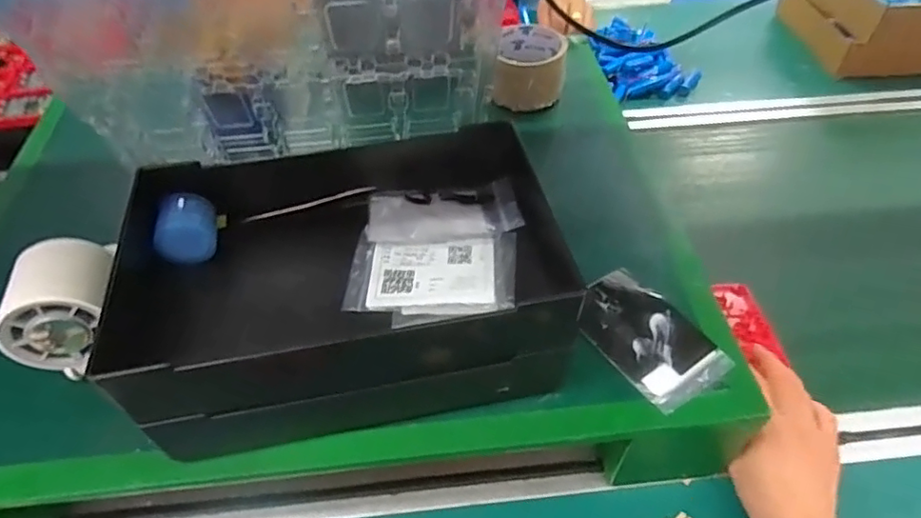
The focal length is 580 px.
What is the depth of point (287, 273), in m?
0.347
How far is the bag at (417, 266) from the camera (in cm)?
38.4
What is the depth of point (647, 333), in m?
0.415
